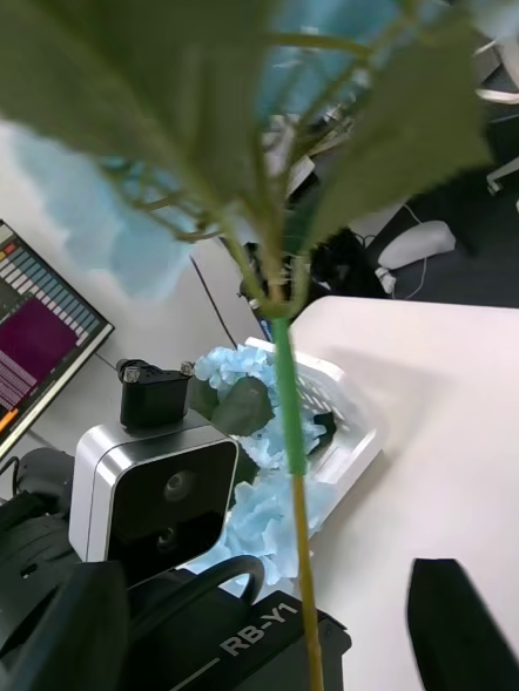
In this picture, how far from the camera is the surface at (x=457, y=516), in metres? 0.435
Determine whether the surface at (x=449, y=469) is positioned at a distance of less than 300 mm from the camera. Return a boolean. False
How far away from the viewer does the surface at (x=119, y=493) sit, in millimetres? 114
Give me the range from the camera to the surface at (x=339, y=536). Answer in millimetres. 507
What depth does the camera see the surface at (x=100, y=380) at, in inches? 84.1
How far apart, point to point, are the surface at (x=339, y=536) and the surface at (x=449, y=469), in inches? 5.5
